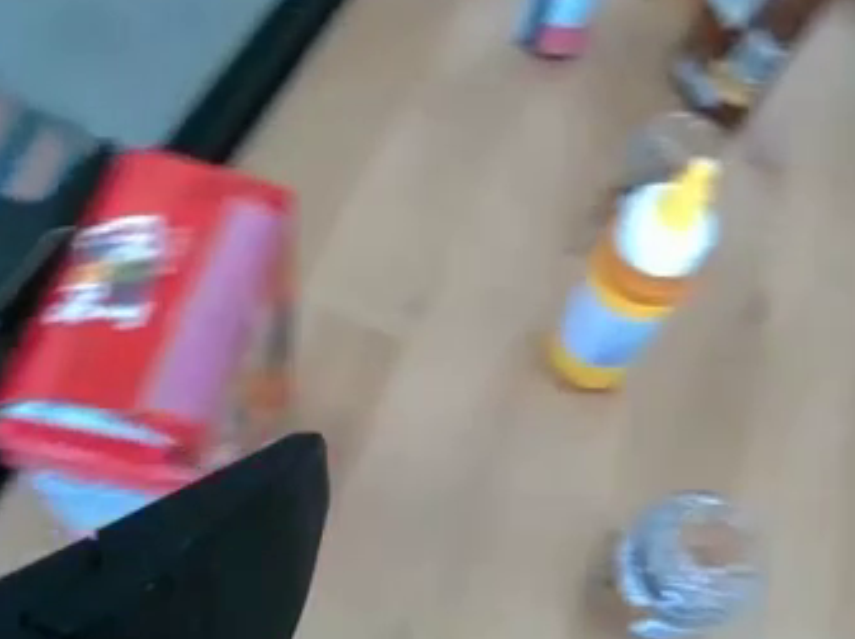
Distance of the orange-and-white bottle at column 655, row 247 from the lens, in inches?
It's 10.0 inches away.
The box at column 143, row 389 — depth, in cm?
Close to 16.0 centimetres.
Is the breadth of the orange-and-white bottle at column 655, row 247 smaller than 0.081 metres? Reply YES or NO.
YES
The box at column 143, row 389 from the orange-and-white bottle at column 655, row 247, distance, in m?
It's about 0.152 metres.
